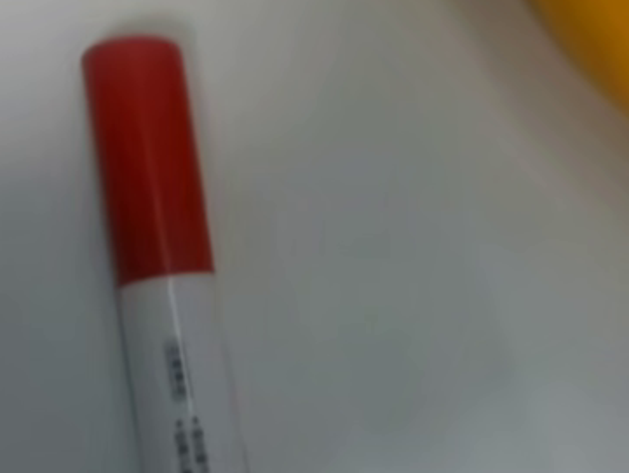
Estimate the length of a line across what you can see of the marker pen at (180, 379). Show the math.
Real size: about 1.4 cm
Endpoints: (133, 387), (226, 372)
Apparent size = sqrt((226 - 133)^2 + (387 - 372)^2) = 94 px
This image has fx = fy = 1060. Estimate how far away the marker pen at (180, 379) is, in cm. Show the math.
Depth = focal length * real size / apparent size = 1060 * 1.4 / 94 = 15.8 cm
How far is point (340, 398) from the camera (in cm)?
18.2
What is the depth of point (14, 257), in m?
0.172
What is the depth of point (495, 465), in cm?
18.8
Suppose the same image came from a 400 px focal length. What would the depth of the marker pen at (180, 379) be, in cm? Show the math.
Depth = focal length * real size / apparent size = 400 * 1.4 / 94 = 6.0 cm
